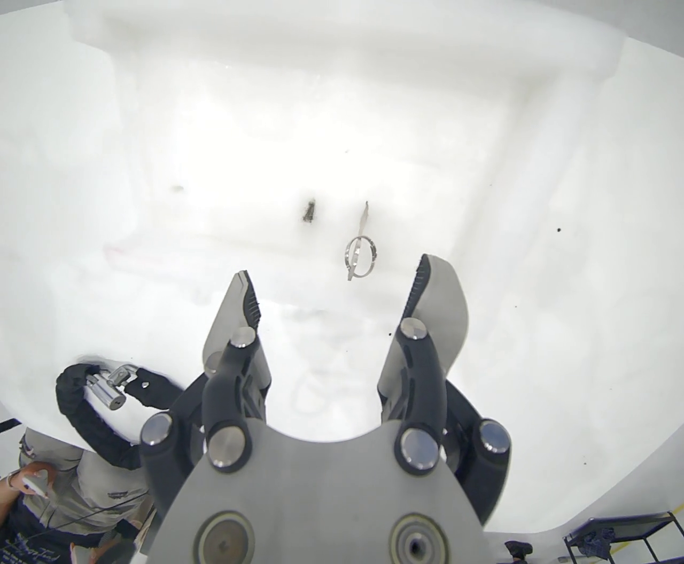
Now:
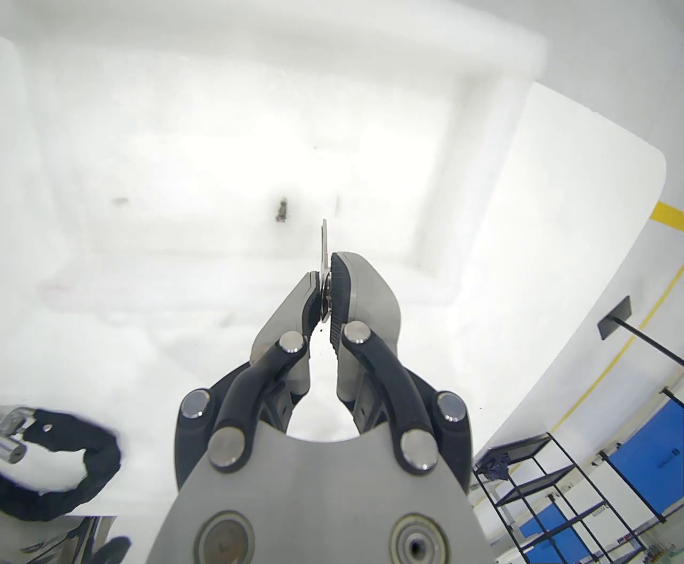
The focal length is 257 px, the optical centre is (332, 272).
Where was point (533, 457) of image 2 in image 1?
[645, 539]
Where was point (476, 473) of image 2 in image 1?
[569, 544]
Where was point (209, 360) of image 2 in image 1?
[277, 347]
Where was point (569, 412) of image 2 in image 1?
out of view
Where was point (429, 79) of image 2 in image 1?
[516, 48]
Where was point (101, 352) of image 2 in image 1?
[192, 325]
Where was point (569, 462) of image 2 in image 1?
out of view
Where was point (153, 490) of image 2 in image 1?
hidden
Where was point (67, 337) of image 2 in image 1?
[169, 308]
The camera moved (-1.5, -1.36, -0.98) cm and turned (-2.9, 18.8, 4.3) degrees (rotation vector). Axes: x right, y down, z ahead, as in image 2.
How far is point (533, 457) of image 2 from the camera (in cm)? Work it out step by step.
Same point in image 1: (645, 539)
Lens distortion: too large to triangulate
Depth ≈ 246.1 cm
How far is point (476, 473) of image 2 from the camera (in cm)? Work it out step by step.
Same point in image 1: (569, 544)
Lens distortion: too large to triangulate
Depth ≈ 226.7 cm
